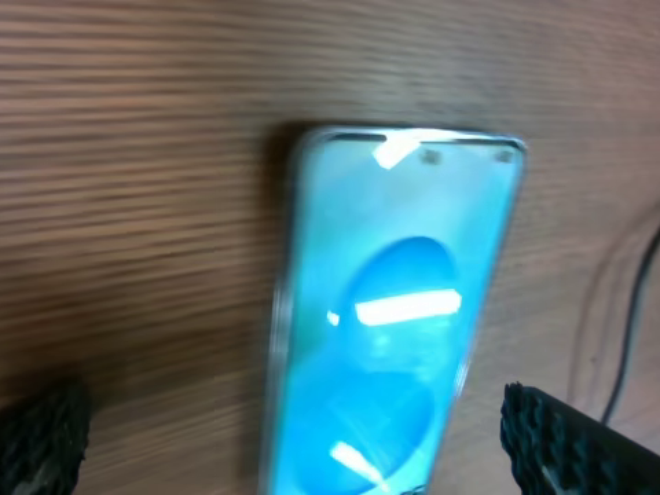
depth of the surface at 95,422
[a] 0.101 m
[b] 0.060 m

a

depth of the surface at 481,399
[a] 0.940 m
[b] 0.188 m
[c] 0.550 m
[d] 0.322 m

b

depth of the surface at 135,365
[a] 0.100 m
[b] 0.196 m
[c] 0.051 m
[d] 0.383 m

a

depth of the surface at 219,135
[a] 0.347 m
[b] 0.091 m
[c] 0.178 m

b

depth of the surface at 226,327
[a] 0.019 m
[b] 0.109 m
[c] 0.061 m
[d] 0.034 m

b

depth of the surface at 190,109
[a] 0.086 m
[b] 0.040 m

a

